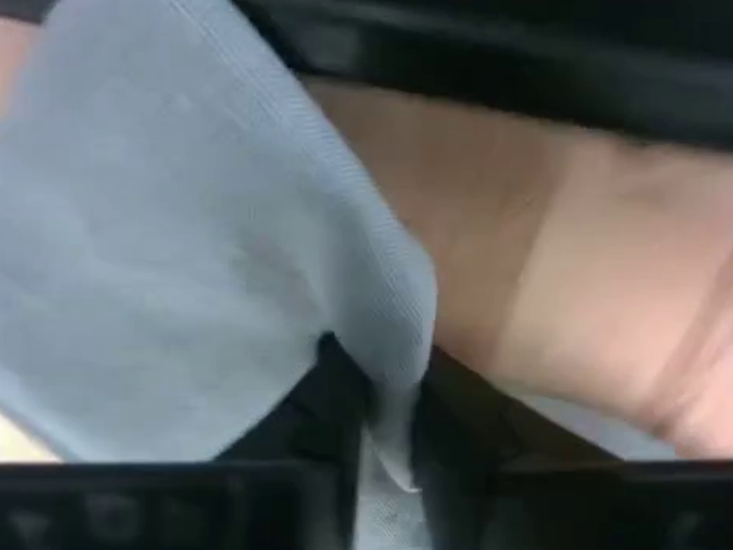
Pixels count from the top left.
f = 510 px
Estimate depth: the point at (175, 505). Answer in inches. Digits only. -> 1.4
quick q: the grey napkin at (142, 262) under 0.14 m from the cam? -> Yes.
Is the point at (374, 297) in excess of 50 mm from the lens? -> Yes.
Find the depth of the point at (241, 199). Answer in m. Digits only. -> 0.096
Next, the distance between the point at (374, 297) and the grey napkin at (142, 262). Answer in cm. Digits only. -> 4.9
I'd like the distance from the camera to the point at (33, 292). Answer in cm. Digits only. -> 10.9
